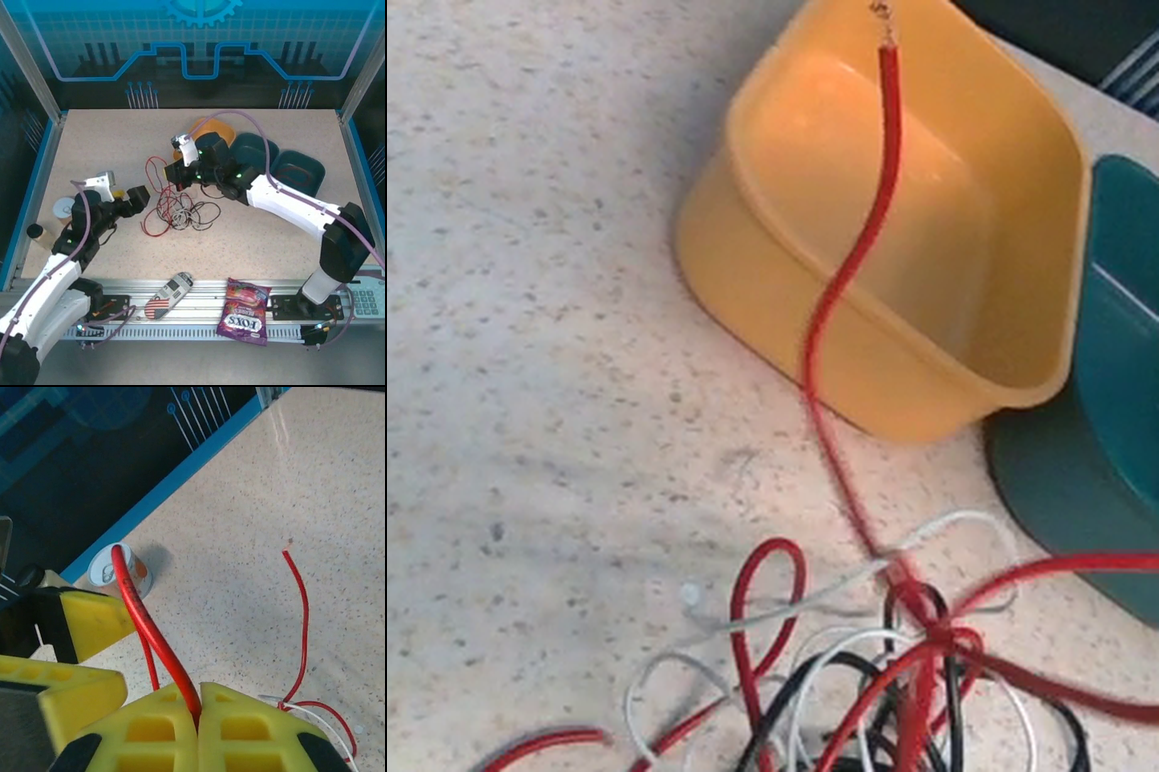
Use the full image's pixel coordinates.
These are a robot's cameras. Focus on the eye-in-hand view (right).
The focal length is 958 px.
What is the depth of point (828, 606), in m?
0.328
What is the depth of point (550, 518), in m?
0.286
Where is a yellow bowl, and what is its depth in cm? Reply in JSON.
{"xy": [995, 283], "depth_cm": 47.0}
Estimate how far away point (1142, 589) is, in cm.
39.3
